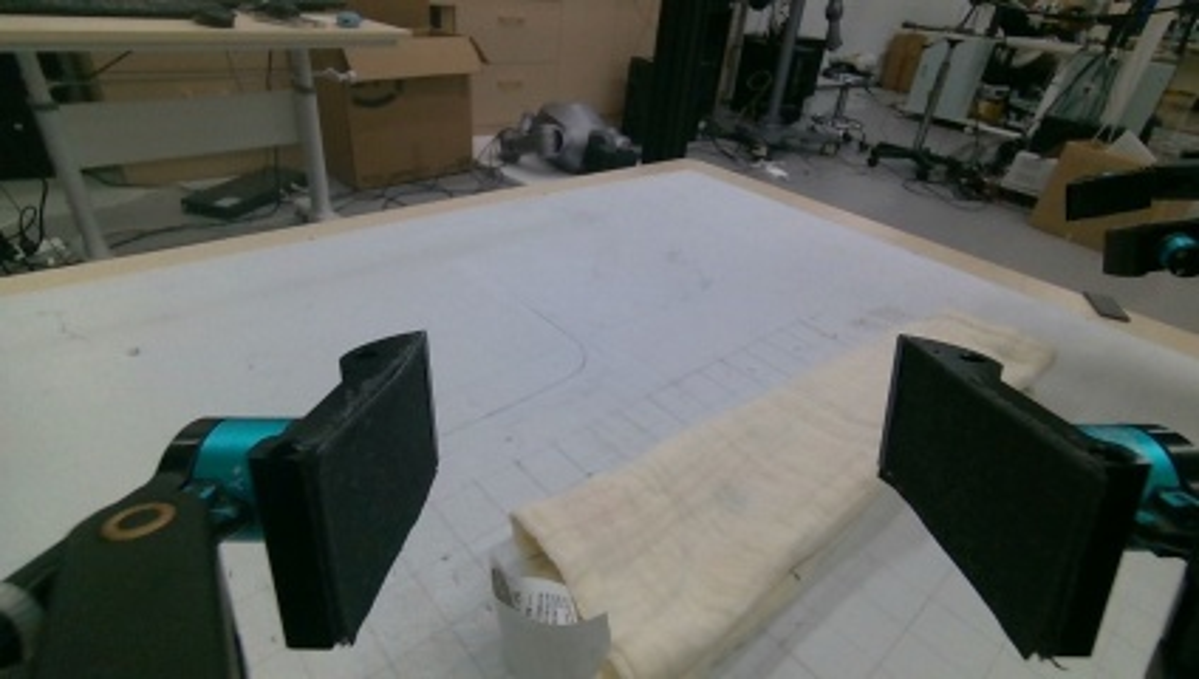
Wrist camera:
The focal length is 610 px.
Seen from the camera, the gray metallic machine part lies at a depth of 249 centimeters.
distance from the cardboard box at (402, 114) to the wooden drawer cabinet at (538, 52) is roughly 94 centimeters
